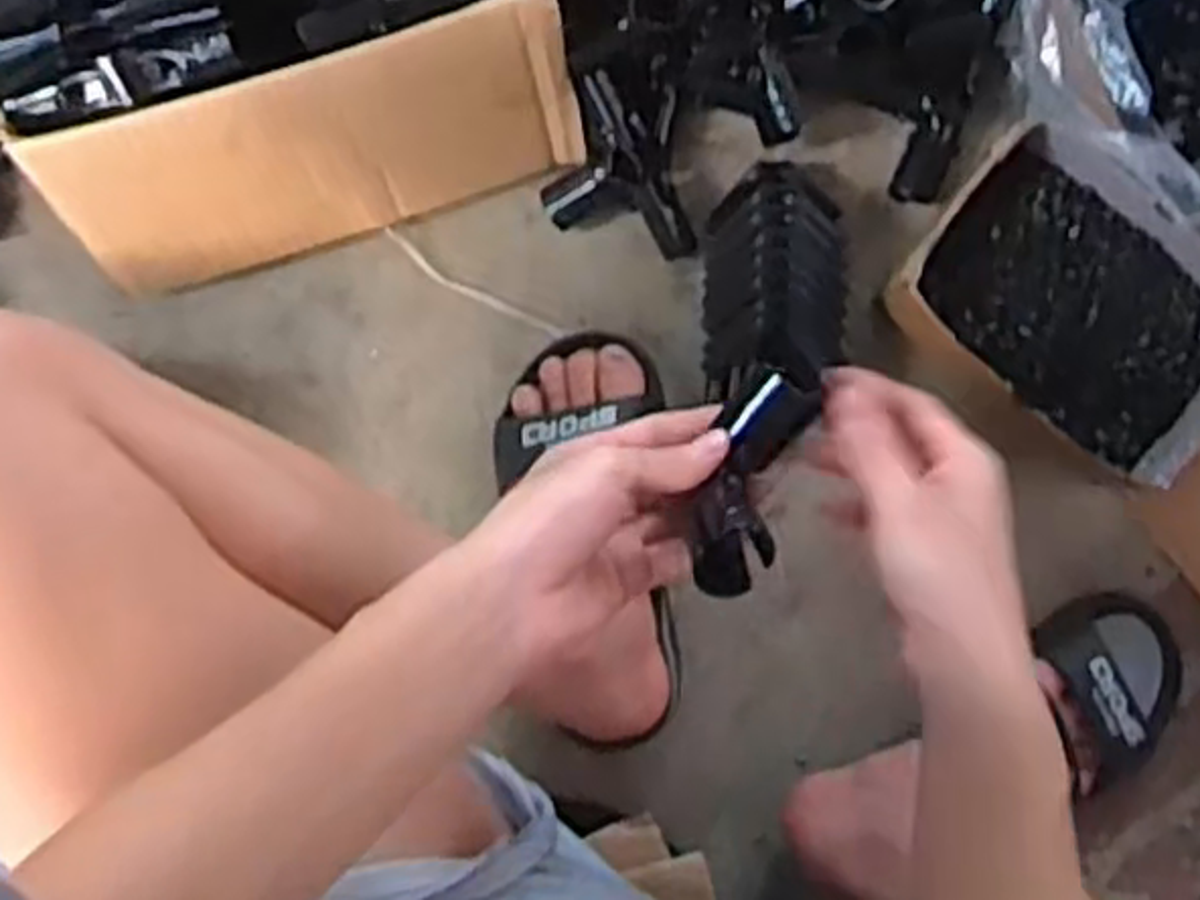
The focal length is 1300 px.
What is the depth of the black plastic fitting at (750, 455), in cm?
57.9
